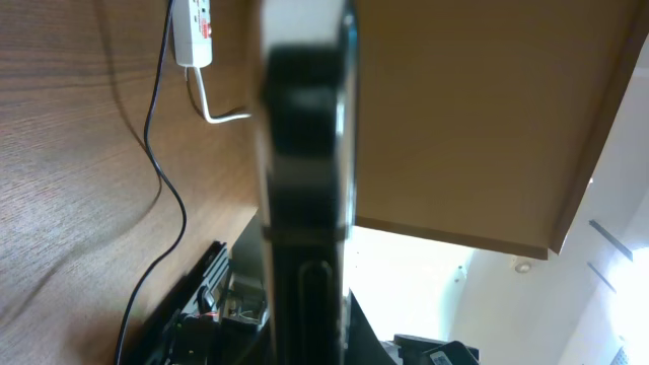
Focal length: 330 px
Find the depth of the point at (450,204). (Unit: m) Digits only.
0.863
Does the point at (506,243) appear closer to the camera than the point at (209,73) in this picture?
no
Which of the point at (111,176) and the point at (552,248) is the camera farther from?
point at (552,248)
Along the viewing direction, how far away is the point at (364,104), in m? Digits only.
0.805
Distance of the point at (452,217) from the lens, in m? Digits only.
0.875
